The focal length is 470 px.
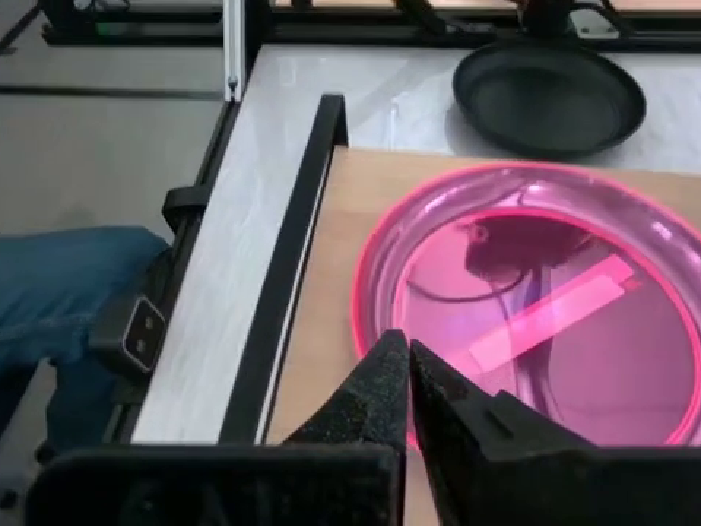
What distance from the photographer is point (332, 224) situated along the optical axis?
22.4 cm

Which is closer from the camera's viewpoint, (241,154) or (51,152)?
(241,154)

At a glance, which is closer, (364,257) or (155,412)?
(364,257)

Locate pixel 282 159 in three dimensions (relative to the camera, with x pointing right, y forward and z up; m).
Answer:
(-0.067, 0.472, 0.102)

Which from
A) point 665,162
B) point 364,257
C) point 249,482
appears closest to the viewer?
point 249,482

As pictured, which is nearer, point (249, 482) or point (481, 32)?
point (249, 482)

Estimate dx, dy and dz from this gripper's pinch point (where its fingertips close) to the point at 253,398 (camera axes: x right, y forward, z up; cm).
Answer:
(-4.2, 3.8, -2.3)

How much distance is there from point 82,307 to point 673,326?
1.919 ft

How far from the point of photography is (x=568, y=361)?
17.5 cm

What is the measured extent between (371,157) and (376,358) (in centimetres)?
17.6

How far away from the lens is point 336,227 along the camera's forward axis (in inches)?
8.79

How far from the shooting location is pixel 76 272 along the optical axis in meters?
0.557

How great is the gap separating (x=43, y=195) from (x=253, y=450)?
1.917 meters

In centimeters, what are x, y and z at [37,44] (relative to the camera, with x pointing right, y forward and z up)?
(-145.7, 220.1, 101.7)

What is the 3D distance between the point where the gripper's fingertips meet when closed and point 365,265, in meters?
0.090

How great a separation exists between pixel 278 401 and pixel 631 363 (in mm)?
132

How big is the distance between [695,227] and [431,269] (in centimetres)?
13.1

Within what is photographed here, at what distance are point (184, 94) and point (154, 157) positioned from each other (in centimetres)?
38.0

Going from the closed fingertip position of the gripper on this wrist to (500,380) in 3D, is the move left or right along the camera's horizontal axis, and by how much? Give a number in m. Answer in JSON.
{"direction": "right", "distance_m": 0.043}

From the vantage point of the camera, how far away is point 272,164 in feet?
1.540

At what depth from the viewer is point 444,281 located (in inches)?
7.81

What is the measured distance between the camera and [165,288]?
1.271 ft

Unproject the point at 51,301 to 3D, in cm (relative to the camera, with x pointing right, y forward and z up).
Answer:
(-34.7, 55.1, -4.5)

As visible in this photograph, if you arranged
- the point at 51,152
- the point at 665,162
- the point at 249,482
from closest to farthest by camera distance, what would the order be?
1. the point at 249,482
2. the point at 665,162
3. the point at 51,152

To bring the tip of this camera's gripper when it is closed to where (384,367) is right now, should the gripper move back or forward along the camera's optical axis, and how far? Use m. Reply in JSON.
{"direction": "back", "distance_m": 0.025}

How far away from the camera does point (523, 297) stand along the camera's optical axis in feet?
0.634

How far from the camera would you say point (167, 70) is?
2.026 metres
